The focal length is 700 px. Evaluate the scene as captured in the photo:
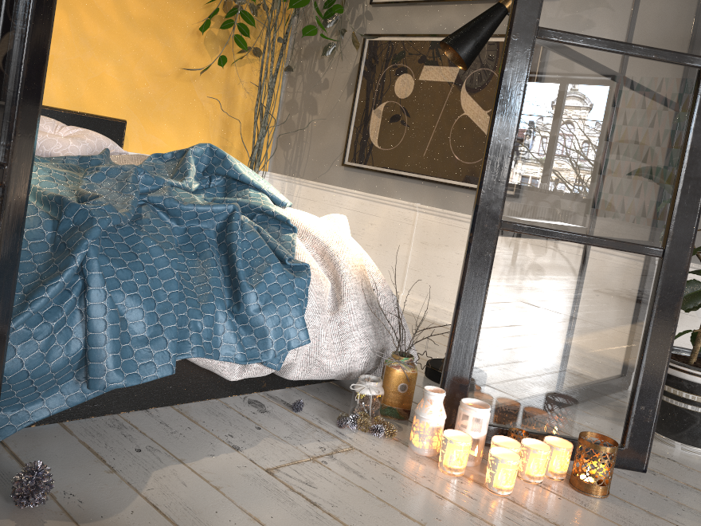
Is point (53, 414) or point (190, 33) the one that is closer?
point (53, 414)

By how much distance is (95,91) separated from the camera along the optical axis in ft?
12.6

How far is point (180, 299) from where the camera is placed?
1856 millimetres

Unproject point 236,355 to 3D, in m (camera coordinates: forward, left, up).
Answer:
(1.94, 0.31, -0.25)

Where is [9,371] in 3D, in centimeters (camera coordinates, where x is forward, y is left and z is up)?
(153, 73, -23)

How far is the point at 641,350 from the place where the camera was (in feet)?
6.82

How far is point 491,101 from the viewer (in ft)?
11.7

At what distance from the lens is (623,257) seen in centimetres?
204

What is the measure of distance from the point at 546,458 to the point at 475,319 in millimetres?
414

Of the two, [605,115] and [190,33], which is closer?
[605,115]

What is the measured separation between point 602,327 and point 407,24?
252 centimetres

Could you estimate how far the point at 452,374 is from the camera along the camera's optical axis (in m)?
2.08

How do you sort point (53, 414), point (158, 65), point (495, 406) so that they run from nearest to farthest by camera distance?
point (53, 414) → point (495, 406) → point (158, 65)

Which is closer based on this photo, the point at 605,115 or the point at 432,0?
the point at 605,115

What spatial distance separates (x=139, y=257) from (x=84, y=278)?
0.58 ft

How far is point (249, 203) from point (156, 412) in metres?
0.73

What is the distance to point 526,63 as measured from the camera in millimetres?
1946

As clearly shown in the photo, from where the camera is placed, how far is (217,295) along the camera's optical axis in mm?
1927

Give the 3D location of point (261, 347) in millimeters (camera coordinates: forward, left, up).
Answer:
(1992, 248, -235)

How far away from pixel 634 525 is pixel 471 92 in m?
2.42

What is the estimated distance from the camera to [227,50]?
14.3ft

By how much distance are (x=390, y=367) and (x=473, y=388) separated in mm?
265

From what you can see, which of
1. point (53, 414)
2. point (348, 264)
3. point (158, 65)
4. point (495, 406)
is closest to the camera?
point (53, 414)
